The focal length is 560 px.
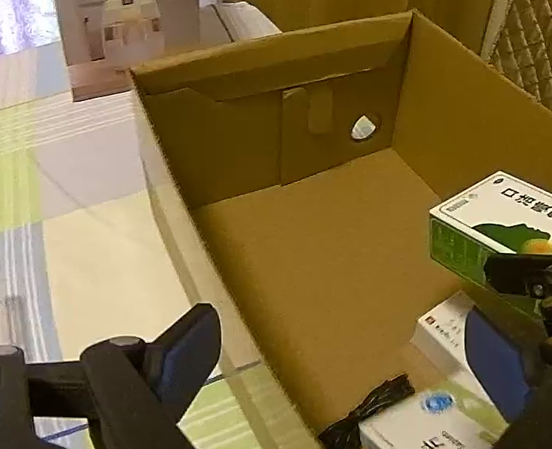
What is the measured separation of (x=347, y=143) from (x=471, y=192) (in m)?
0.18

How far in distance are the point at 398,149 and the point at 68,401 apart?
0.40 metres

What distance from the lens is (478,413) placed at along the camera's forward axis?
272mm

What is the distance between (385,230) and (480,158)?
0.09 metres

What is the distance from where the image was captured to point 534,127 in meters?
0.31

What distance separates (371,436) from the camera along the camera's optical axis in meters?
0.27

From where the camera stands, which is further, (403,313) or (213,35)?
(213,35)

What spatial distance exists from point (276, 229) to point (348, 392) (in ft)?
0.44

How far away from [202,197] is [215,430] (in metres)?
0.17

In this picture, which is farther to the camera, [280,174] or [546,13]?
[546,13]

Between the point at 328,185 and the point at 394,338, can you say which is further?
the point at 328,185

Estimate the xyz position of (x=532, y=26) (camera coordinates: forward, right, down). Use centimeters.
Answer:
(73.0, 37.3, -28.9)

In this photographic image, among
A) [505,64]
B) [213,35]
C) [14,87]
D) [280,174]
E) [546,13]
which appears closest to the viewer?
[280,174]

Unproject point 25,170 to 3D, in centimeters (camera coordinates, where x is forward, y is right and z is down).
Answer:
(44.5, -21.5, -4.2)

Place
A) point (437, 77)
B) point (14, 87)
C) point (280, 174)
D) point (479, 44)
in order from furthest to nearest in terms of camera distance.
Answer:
point (479, 44)
point (14, 87)
point (280, 174)
point (437, 77)

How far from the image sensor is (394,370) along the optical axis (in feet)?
1.09

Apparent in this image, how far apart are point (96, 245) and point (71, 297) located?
0.155 ft

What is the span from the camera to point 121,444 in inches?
2.80

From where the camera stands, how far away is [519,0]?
28.90 inches

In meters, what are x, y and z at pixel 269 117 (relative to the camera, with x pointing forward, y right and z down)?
(0.385, -0.005, -0.074)

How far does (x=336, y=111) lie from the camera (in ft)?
1.35

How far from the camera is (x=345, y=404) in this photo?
315mm

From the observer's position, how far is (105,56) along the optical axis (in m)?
0.49
